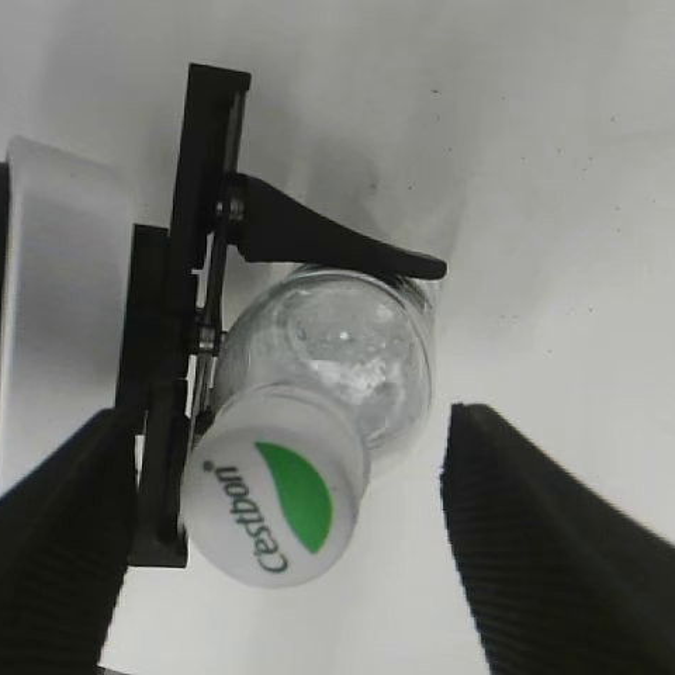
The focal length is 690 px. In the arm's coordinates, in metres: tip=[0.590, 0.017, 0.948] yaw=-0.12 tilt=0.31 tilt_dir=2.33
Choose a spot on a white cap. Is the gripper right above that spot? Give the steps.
White cap: pixel (274, 478)
Spot straight below the gripper: (292, 457)
Offset right in the picture ≈ 0.000 m
Offset up in the picture ≈ 0.002 m
Picture right, in the arm's axes = (cos(yaw), sin(yaw)) = (cos(-0.12), sin(-0.12)) = (0.993, -0.120)
Picture up, in the arm's axes = (-sin(yaw), cos(yaw)) = (0.120, 0.993)
Move = offset right * picture right + offset up * picture up = 0.000 * (0.993, -0.120) + 0.002 * (0.120, 0.993) = (0.000, 0.002) m
New position = tip + move = (0.590, 0.017) + (0.000, 0.002) = (0.590, 0.019) m
Length of the move = sqrt(0.000^2 + 0.002^2) = 0.002 m
Lined up (within 0.02 m)? 0.002 < 0.02, so yes
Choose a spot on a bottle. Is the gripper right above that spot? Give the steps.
Bottle: pixel (321, 394)
Spot straight below the gripper: (292, 457)
Offset right in the picture ≈ 0.004 m
Offset up in the picture ≈ 0.011 m
Picture right, in the arm's axes = (cos(yaw), sin(yaw)) = (cos(-0.12), sin(-0.12)) = (0.993, -0.120)
Picture up, in the arm's axes = (-sin(yaw), cos(yaw)) = (0.120, 0.993)
Move = offset right * picture right + offset up * picture up = 0.004 * (0.993, -0.120) + 0.011 * (0.120, 0.993) = (0.005, 0.010) m
New position = tip + move = (0.590, 0.017) + (0.005, 0.010) = (0.595, 0.027) m
Length of the move = sqrt(0.005^2 + 0.010^2) = 0.011 m
Lined up (within 0.02 m)? 0.011 < 0.02, so yes
